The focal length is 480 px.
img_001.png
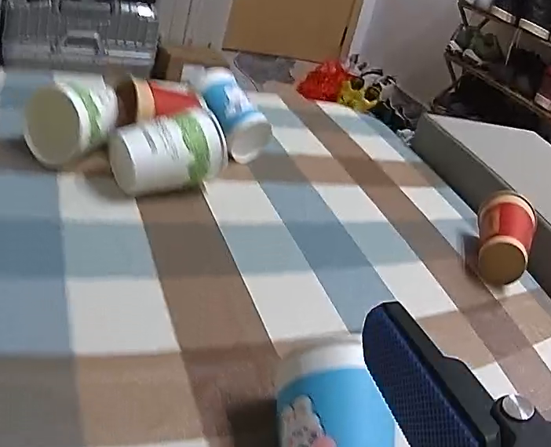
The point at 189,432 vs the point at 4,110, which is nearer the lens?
the point at 189,432
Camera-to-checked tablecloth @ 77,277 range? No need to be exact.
~305 millimetres
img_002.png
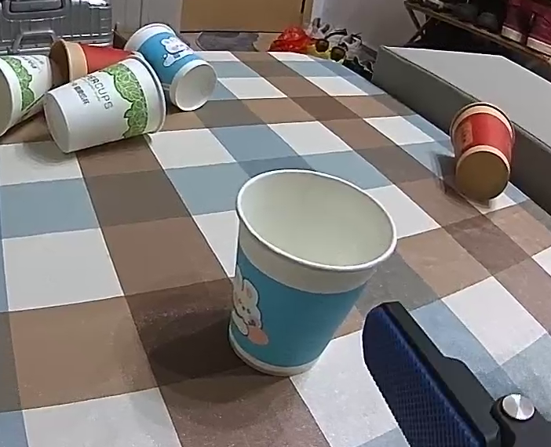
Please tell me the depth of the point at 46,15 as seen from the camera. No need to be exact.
~1188 millimetres
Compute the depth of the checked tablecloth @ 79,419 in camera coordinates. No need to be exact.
~191 millimetres
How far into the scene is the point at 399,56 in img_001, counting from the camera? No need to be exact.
~2309 millimetres
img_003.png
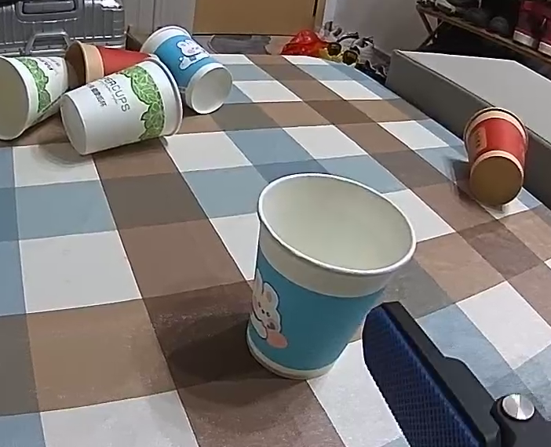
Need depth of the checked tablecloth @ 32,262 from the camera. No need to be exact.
~260 millimetres
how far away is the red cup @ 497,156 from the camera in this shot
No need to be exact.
~407 millimetres
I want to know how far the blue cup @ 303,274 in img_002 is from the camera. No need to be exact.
~187 millimetres
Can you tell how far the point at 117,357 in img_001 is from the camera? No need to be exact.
~267 millimetres
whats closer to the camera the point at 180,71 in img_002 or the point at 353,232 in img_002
the point at 353,232 in img_002
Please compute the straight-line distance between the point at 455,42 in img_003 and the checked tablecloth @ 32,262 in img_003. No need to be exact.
~1825 millimetres
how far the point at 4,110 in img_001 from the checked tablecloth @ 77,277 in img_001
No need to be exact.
~258 millimetres
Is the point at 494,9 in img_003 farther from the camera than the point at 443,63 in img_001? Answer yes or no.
no
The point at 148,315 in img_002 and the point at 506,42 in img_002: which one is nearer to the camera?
the point at 148,315 in img_002
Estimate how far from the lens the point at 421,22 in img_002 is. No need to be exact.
~1818 millimetres
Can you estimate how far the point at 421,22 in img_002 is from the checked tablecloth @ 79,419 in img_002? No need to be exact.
~1985 millimetres
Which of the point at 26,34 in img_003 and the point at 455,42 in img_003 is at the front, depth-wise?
the point at 26,34 in img_003
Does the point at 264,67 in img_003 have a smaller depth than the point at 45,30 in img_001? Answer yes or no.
yes
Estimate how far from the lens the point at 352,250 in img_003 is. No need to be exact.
~240 millimetres
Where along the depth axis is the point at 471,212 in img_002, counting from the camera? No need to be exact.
~417 millimetres
